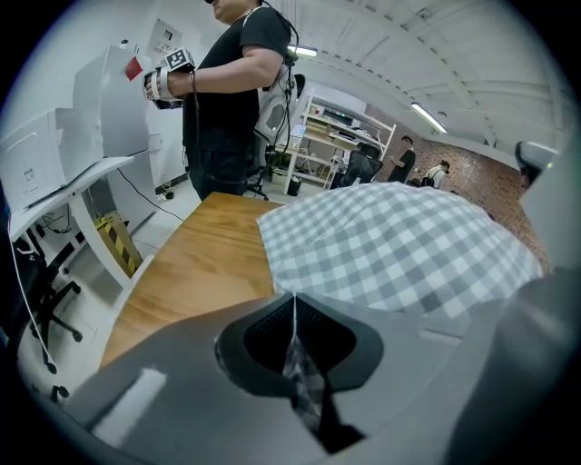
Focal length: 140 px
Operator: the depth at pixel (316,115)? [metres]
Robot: 2.326 metres
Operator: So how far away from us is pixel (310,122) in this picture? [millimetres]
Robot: 2391 millimetres
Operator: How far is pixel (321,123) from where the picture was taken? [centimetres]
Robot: 244.6 centimetres
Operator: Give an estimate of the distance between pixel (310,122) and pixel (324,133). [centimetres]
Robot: 36.3 centimetres
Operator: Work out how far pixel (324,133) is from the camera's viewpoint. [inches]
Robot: 98.7 inches
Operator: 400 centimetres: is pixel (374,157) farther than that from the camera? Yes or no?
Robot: no
